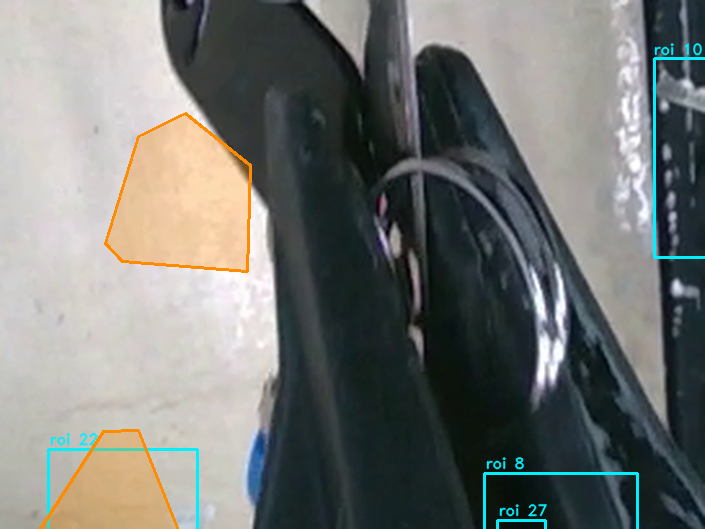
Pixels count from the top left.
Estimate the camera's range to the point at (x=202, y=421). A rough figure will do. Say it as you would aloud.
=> four hundred six millimetres
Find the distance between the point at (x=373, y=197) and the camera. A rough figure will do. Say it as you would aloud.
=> ninety-nine millimetres
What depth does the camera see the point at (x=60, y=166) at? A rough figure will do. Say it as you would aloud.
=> three hundred sixty-five millimetres
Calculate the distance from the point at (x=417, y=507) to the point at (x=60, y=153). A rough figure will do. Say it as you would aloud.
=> three hundred four millimetres
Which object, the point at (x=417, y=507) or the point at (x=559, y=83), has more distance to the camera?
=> the point at (x=559, y=83)
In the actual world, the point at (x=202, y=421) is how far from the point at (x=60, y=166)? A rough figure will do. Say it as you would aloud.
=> one hundred four millimetres
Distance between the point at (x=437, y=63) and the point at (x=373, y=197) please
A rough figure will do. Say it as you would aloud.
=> fourteen millimetres
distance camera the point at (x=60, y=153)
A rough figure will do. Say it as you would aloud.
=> three hundred sixty-four millimetres
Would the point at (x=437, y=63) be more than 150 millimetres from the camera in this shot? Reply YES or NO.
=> NO
